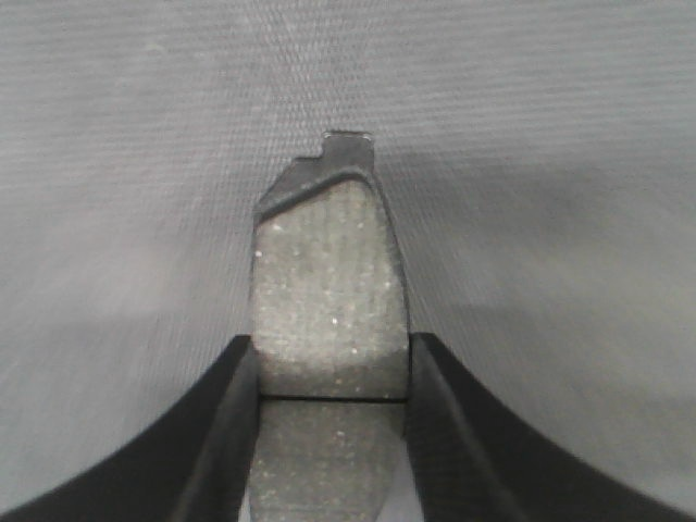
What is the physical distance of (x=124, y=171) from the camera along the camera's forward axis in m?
0.16

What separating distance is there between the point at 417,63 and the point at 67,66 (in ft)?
0.33

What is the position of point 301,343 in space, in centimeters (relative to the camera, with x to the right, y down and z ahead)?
(-0.7, 2.2, 11.2)

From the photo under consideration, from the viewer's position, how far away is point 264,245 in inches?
4.31

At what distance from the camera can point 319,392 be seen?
0.372ft

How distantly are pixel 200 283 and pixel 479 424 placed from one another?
0.11m

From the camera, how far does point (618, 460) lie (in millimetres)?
174

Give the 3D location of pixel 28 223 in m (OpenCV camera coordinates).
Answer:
(-0.096, -0.004, 0.170)

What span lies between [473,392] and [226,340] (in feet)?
0.33

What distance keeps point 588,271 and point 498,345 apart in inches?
1.37

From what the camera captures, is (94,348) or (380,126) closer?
(380,126)

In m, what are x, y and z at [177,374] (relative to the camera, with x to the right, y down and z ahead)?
(-0.053, 0.046, 0.181)

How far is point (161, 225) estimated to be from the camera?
0.17 metres

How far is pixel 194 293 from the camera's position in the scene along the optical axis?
17.3cm

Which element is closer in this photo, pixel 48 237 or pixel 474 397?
pixel 474 397

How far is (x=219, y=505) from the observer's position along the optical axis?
0.08 m

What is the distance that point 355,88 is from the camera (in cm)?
15.2

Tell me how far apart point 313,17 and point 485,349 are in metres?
0.11

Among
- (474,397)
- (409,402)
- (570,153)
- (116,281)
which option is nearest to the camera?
(474,397)

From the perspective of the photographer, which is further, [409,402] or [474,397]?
[409,402]

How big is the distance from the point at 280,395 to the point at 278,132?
0.08 meters

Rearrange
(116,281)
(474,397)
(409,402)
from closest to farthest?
(474,397) < (409,402) < (116,281)

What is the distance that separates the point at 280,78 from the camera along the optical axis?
15.3 cm
